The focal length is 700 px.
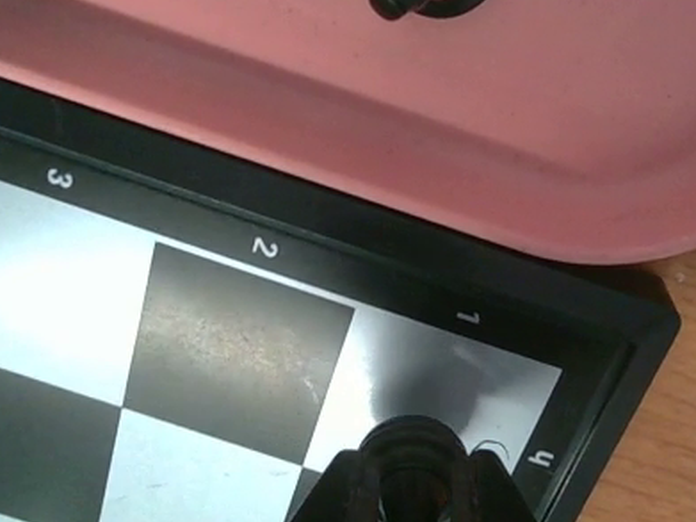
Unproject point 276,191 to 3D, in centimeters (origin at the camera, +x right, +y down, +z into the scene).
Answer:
(-1.0, -1.0, 10.2)

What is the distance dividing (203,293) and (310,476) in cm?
3.7

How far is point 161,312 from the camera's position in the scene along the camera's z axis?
11.2cm

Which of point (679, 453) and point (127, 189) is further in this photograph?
point (679, 453)

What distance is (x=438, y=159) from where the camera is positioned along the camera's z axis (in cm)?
10.5

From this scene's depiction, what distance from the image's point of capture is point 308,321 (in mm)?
109

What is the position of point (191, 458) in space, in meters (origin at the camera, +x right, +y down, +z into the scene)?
(-0.027, 0.034, 0.123)

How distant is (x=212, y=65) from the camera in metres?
0.107

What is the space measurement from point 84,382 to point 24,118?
4.4cm

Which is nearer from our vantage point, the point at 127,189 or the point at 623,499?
the point at 127,189

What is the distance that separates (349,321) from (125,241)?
3.6 centimetres

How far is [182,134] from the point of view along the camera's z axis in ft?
0.333

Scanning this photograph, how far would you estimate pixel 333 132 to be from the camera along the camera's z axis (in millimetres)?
104

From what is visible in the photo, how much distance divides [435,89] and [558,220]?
0.027 meters

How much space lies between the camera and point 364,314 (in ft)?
0.350

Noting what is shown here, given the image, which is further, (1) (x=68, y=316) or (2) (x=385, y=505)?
(1) (x=68, y=316)

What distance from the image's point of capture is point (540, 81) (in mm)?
102

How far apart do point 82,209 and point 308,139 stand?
3.6 centimetres

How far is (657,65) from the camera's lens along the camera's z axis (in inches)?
3.86

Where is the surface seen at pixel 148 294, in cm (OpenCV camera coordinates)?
(-3.1, 0.5, 11.1)

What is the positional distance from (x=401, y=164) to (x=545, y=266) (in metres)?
0.026
